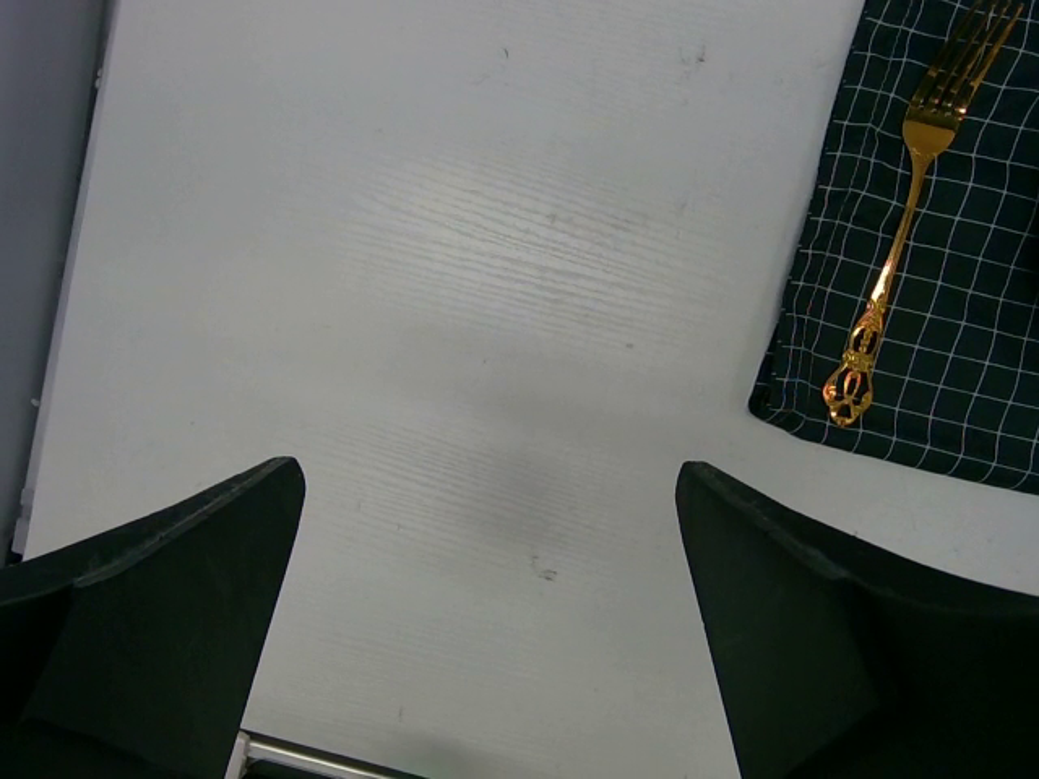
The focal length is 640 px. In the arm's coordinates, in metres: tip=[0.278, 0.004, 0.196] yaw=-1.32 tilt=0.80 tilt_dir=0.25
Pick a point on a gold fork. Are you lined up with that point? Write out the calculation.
Gold fork: at (935, 114)
Going straight down, the gripper lands at: (502, 401)
Offset right in the picture: about 0.209 m
Offset up in the picture: about 0.142 m
Picture right, in the arm's axes = (cos(yaw), sin(yaw)) = (cos(-1.32), sin(-1.32)) = (0.248, -0.969)
Picture up, in the arm's axes = (-sin(yaw), cos(yaw)) = (0.969, 0.248)
Move = offset right * picture right + offset up * picture up = 0.209 * (0.248, -0.969) + 0.142 * (0.969, 0.248) = (0.189, -0.167) m
New position = tip + move = (0.278, 0.004) + (0.189, -0.167) = (0.467, -0.163) m
Distance to move = sqrt(0.189^2 + (-0.167)^2) = 0.252 m
Lined up (within 0.02 m)? 0.252 >= 0.02, so no
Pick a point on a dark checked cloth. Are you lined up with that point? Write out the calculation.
Dark checked cloth: at (953, 409)
Going straight down, the gripper lands at: (502, 401)
Offset right in the picture: about 0.230 m
Offset up in the picture: about -0.002 m
Picture right, in the arm's axes = (cos(yaw), sin(yaw)) = (cos(-1.32), sin(-1.32)) = (0.248, -0.969)
Picture up, in the arm's axes = (-sin(yaw), cos(yaw)) = (0.969, 0.248)
Move = offset right * picture right + offset up * picture up = 0.230 * (0.248, -0.969) + (-0.002) * (0.969, 0.248) = (0.055, -0.223) m
New position = tip + move = (0.278, 0.004) + (0.055, -0.223) = (0.333, -0.219) m
Distance to move = sqrt(0.055^2 + (-0.223)^2) = 0.230 m
Lined up (within 0.02 m)? 0.230 >= 0.02, so no
